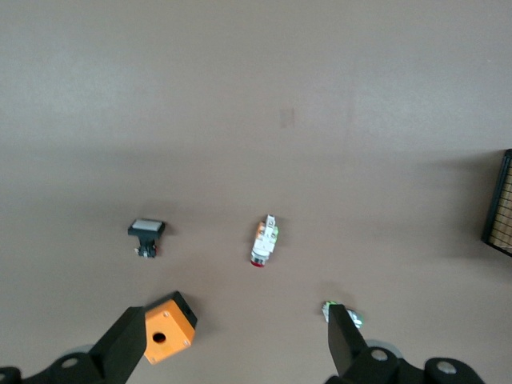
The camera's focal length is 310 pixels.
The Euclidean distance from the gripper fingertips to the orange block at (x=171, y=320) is 37 centimetres.
